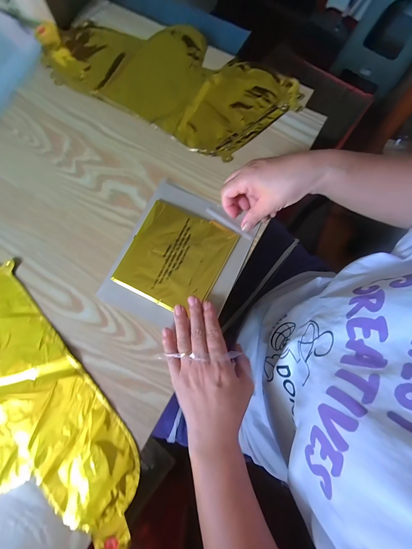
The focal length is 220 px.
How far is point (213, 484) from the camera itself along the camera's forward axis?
0.729ft

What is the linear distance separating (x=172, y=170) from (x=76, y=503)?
444 millimetres

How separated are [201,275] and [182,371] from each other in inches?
4.92

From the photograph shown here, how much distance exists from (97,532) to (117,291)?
26.5 cm

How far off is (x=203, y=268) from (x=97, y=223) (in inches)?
6.80

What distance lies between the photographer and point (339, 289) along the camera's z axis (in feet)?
0.923

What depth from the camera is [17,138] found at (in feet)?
1.208

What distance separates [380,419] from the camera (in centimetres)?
15.8

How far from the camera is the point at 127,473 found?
0.854ft

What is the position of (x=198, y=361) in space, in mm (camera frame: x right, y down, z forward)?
(-8, 99, 255)

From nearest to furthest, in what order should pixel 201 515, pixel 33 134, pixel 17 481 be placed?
pixel 201 515
pixel 17 481
pixel 33 134

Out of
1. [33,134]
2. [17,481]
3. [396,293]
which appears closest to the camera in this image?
[396,293]

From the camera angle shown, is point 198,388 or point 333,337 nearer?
point 333,337

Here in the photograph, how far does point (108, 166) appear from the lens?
355 millimetres

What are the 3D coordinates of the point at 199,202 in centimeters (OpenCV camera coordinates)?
(-1.0, -10.8, 33.7)

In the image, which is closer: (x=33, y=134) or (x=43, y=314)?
(x=43, y=314)

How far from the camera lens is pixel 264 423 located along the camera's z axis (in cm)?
35.2

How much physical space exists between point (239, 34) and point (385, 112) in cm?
92.3

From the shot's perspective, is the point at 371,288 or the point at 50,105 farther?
the point at 50,105

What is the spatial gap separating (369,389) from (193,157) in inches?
14.27

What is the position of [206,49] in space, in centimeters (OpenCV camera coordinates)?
(0.0, -41.9, 41.7)

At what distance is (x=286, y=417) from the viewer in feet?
0.956

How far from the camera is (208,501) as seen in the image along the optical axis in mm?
218
